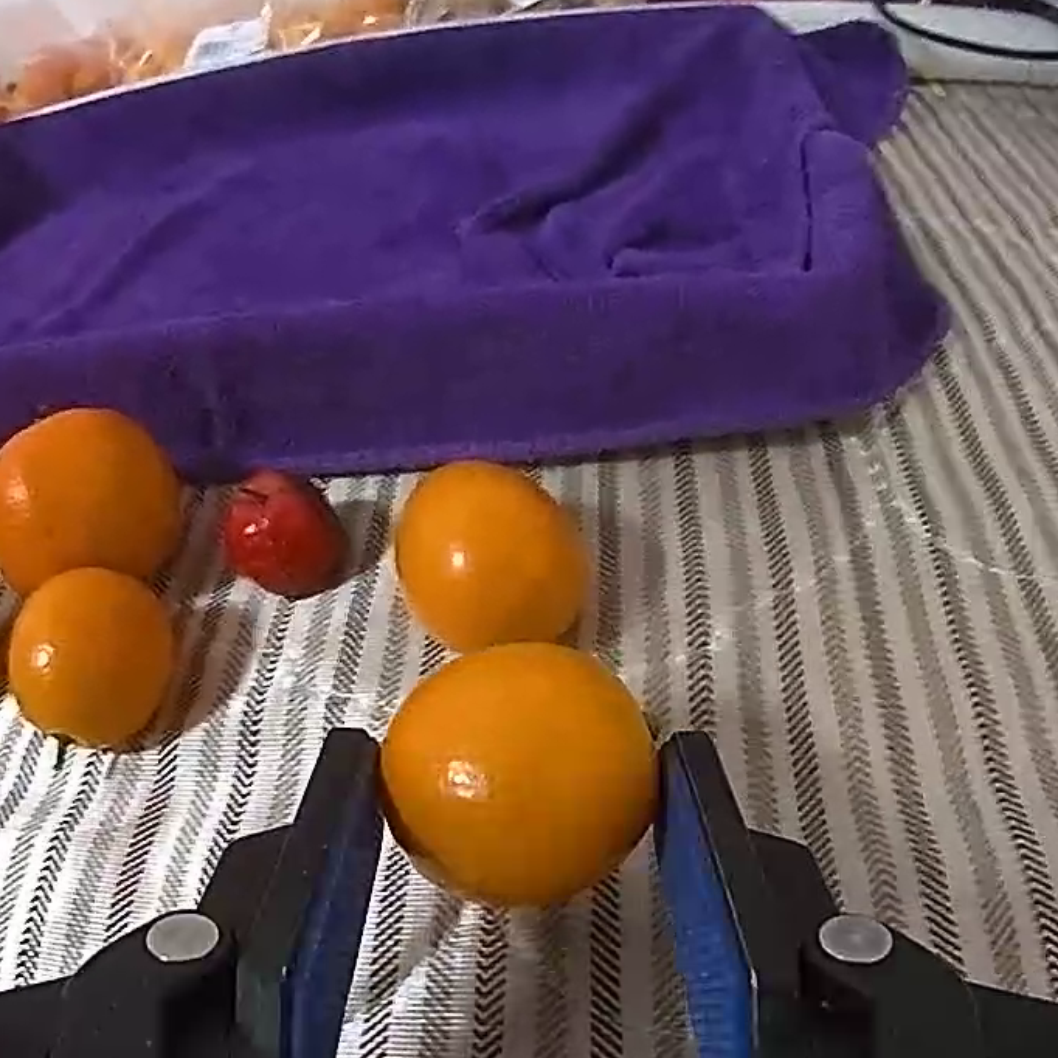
**Question:** Suppose this photo were printed on window glass so it reads correctly from indoors. Seen from indoors, is the round orange fruit located at <90, 638> to the left or right of the bright orange located at <520, 757>?
**Answer:** left

**Question:** If a scanner moves across this frame right to left, which of the bright orange located at <520, 757> or the round orange fruit located at <90, 638> gets scanned earlier?
**Answer:** the bright orange

